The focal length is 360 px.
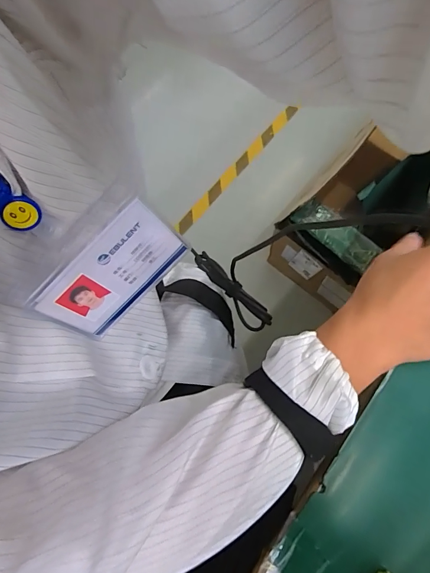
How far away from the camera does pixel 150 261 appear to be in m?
0.25

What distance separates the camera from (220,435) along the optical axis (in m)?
0.23

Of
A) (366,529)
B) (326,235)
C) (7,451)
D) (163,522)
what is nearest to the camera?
(7,451)

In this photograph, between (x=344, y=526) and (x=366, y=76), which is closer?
(x=366, y=76)

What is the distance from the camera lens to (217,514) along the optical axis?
0.21 m

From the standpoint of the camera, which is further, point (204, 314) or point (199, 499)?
point (204, 314)

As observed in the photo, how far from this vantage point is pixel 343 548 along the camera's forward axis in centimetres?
24.9

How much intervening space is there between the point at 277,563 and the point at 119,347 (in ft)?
0.61

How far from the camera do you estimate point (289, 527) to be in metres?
0.25

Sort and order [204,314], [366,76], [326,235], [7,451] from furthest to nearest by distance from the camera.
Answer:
[326,235] → [204,314] → [7,451] → [366,76]

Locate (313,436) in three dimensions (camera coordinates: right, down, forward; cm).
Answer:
(6.5, 9.8, 23.4)

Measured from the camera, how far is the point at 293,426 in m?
0.23

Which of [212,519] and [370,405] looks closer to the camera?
[212,519]

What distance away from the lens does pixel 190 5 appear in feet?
0.27

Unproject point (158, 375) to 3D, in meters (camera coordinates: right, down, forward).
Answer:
(-0.047, 0.075, 0.301)

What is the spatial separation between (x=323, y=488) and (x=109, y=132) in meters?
0.29

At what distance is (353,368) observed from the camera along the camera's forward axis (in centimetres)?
25.4

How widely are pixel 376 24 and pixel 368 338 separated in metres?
0.21

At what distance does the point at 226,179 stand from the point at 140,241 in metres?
1.01

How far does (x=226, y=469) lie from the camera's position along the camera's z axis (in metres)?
0.22

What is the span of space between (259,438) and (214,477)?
3.6 centimetres

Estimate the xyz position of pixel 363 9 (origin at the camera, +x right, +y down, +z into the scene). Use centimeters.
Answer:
(3.0, -5.6, 7.2)

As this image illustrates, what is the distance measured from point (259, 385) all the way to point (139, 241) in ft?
0.42
